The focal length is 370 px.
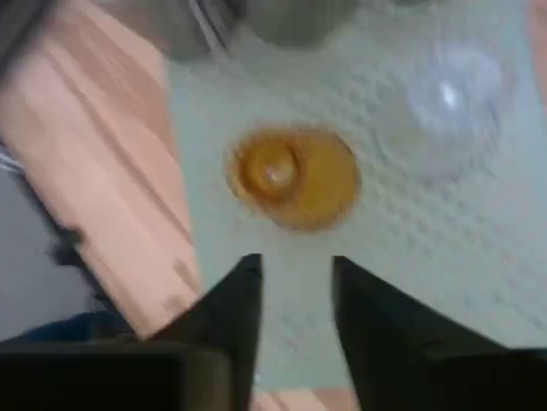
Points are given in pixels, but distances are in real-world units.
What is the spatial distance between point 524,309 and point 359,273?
0.581 ft

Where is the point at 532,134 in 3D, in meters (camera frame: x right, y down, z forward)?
(0.146, -0.040, 0.212)

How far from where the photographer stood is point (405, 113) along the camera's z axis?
230 millimetres

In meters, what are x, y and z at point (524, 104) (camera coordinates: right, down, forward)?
(0.143, -0.058, 0.214)

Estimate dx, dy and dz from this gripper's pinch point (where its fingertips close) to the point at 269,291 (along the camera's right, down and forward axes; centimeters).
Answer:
(-1.0, 4.1, 14.7)

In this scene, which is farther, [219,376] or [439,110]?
[439,110]

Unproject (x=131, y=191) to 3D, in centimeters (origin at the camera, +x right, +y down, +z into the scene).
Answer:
(-18.5, -1.8, 47.2)

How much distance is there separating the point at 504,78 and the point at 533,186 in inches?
2.59

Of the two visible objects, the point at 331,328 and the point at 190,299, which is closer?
the point at 331,328

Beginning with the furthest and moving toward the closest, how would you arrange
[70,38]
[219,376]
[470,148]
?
[70,38] → [470,148] → [219,376]

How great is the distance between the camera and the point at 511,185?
215 mm

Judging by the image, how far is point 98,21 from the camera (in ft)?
1.59

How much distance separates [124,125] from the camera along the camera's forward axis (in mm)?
474

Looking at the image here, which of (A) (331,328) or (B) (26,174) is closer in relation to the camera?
(A) (331,328)

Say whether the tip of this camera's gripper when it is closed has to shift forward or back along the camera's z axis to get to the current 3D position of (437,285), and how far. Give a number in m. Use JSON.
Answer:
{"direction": "forward", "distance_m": 0.116}

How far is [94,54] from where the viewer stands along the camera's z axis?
487 mm

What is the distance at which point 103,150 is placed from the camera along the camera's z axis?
1.589ft

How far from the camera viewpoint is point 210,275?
0.27 meters

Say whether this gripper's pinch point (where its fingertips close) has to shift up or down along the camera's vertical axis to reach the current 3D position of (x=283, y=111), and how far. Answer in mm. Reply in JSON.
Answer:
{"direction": "up", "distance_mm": 84}

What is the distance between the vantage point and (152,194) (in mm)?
464

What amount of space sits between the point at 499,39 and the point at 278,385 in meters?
0.26

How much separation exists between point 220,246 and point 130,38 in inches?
13.78

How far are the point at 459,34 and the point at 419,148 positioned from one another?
7.4 centimetres

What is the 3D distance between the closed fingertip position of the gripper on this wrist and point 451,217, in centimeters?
15.2

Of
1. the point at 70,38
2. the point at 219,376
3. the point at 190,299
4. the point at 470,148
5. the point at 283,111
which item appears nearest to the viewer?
the point at 219,376

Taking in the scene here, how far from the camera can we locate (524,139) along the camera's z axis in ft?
0.70
